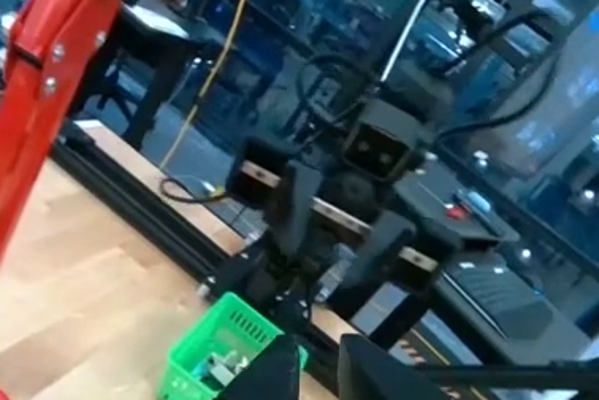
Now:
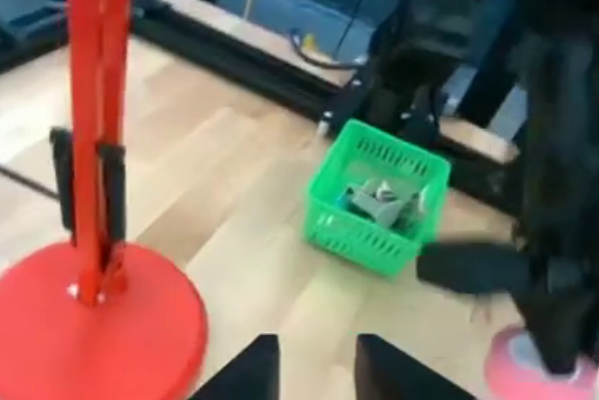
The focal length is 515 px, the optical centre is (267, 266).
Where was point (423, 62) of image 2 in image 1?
[303, 257]
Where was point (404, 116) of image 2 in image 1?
[278, 298]
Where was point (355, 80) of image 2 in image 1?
[244, 253]
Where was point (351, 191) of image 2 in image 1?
[211, 360]
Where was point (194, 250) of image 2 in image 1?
[40, 387]
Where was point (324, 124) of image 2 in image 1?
[205, 287]
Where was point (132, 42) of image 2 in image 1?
[47, 167]
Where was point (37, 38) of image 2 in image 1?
out of view
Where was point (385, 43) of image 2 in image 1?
[277, 231]
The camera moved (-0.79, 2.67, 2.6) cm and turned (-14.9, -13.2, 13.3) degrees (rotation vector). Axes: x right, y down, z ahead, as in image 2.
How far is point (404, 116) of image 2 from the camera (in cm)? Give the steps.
Same point in image 1: (278, 298)
Lens distortion: small
Without the rotation = (278, 298) rotated by (14.9, 13.2, -13.3) degrees = (392, 144)
Parallax in y = 144 - 116 = 28 px
Pixels from centre = 144 - 266 = -122 px
Depth = (focal length * move down - pixels from centre * move ahead) / parallax = (515 * 2.67 - (-122) * 2.6) / 28 = (1375.05 - (-317.2)) / 28 = 1692.25 / 28 = 60.4 cm
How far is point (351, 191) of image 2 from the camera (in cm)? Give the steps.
Same point in image 1: (211, 360)
Lens distortion: small
Without the rotation = (211, 360) rotated by (14.9, 13.2, -13.3) degrees = (337, 222)
Parallax in y = 222 - 191 = 31 px
Pixels from centre = 222 - 266 = -44 px
Depth = (focal length * move down - pixels from centre * move ahead) / parallax = (515 * 2.67 - (-44) * 2.6) / 31 = (1375.05 - (-114.4)) / 31 = 1489.45 / 31 = 48.0 cm
